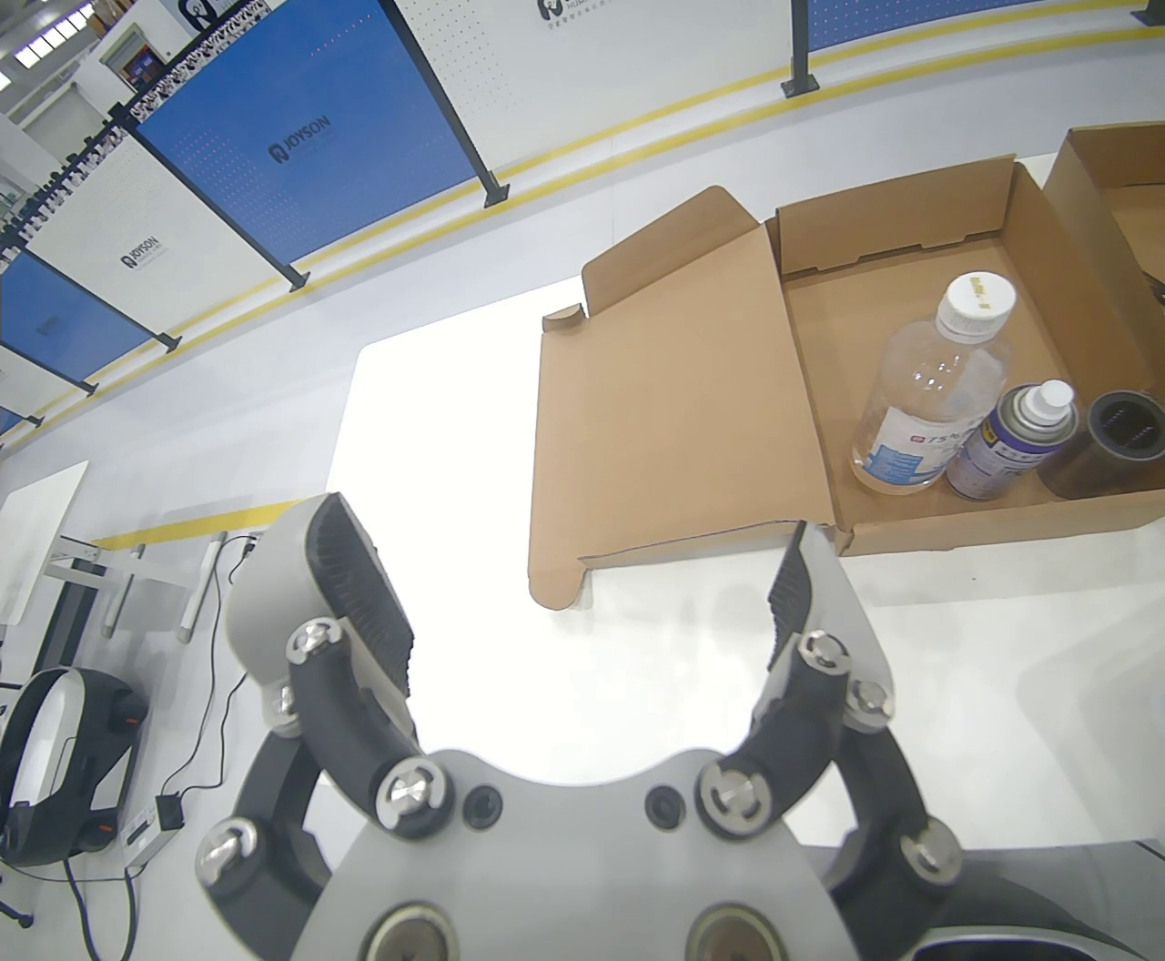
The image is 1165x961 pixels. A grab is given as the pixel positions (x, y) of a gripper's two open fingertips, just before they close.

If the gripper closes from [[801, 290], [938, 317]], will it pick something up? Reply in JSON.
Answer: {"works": false, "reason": "finger_hits_object"}

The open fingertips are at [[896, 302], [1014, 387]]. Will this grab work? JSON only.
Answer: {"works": true}

